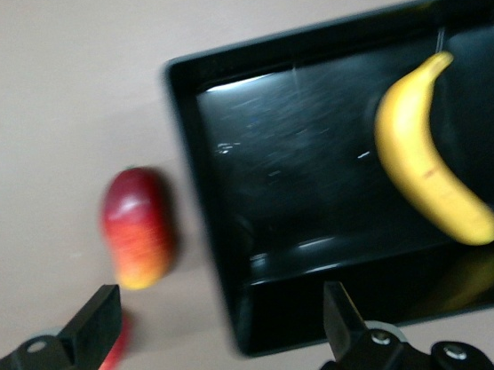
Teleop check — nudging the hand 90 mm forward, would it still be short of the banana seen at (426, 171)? yes
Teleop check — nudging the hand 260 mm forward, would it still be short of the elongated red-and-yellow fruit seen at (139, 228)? no
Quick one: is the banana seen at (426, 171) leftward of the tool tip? no
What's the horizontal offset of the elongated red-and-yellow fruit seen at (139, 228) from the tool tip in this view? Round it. left: 9 cm
